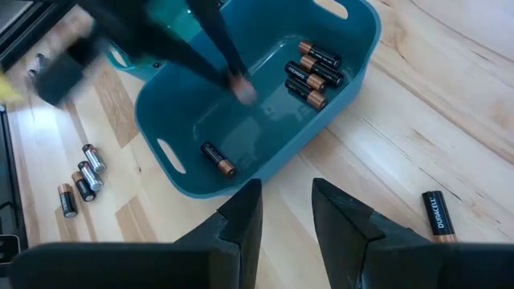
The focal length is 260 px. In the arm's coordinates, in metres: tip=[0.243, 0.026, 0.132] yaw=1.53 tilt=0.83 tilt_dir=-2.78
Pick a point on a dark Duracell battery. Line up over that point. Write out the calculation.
Dark Duracell battery: pixel (442, 225)
Spot straight below the gripper: (334, 223)
Error right in the picture ≈ 0.077 m
Error up in the picture ≈ -0.006 m
Picture right, in the arm's axes = (cos(yaw), sin(yaw)) = (cos(1.53), sin(1.53)) = (0.041, 0.999)
Picture up, in the arm's axes = (-sin(yaw), cos(yaw)) = (-0.999, 0.041)
Move = error right × picture right + error up × picture up = 0.077 × (0.041, 0.999) + (-0.006) × (-0.999, 0.041) = (0.009, 0.077) m
Target = tip + move = (0.243, 0.026) + (0.009, 0.077) = (0.252, 0.103) m
Length of the move = √(0.009² + 0.077²) = 0.078 m
Already lined up (within 0.02 m)? 0.078 ≥ 0.02, so no
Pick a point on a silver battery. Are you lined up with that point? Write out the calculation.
Silver battery: pixel (93, 180)
Spot straight below the gripper: (334, 223)
Error right in the picture ≈ -0.295 m
Error up in the picture ≈ 0.063 m
Picture right, in the arm's axes = (cos(yaw), sin(yaw)) = (cos(1.53), sin(1.53)) = (0.041, 0.999)
Picture up, in the arm's axes = (-sin(yaw), cos(yaw)) = (-0.999, 0.041)
Move = error right × picture right + error up × picture up = -0.295 × (0.041, 0.999) + 0.063 × (-0.999, 0.041) = (-0.075, -0.292) m
Target = tip + move = (0.243, 0.026) + (-0.075, -0.292) = (0.168, -0.266) m
Length of the move = √((-0.075)² + (-0.292)²) = 0.301 m
Lined up (within 0.02 m)? 0.301 ≥ 0.02, so no
